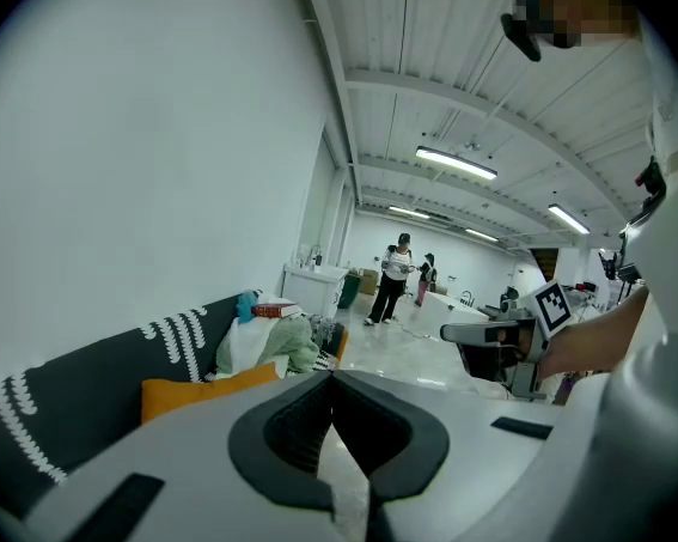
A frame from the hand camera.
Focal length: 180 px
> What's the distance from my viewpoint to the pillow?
1.3 feet.
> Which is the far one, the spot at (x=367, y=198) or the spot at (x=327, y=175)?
The spot at (x=367, y=198).
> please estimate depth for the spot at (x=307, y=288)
5.1 feet.
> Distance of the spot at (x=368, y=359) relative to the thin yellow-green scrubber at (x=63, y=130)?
I can't find the thin yellow-green scrubber in this picture.
